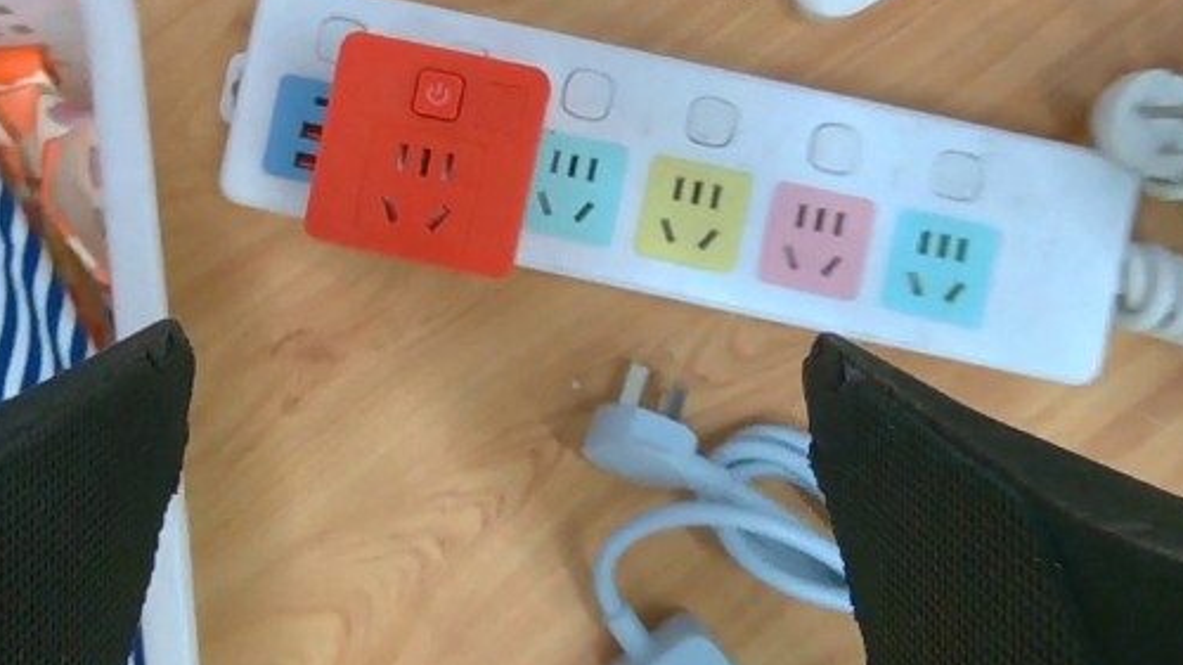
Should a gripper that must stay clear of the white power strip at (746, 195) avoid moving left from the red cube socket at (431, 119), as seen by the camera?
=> No
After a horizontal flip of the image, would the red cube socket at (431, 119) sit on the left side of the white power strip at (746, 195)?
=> No
